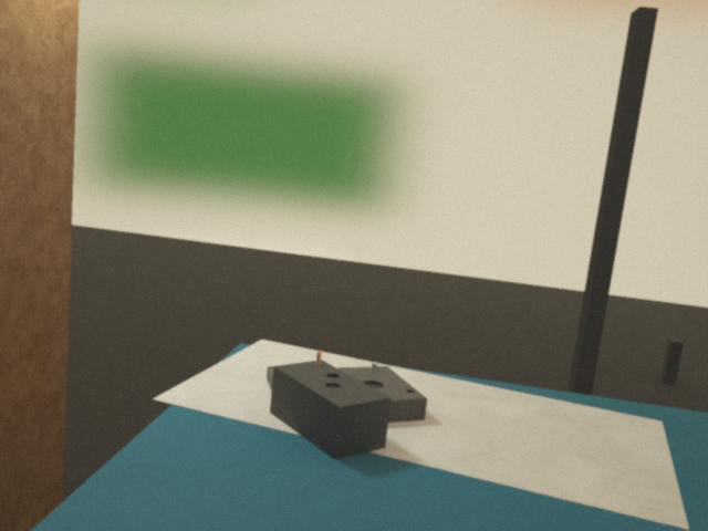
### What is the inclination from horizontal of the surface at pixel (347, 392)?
0 deg.

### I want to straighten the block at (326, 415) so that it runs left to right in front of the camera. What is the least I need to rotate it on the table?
53 deg.

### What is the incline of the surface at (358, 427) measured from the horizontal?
90 deg.

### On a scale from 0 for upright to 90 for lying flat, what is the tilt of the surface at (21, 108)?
0 deg.

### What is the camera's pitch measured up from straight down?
80 deg.

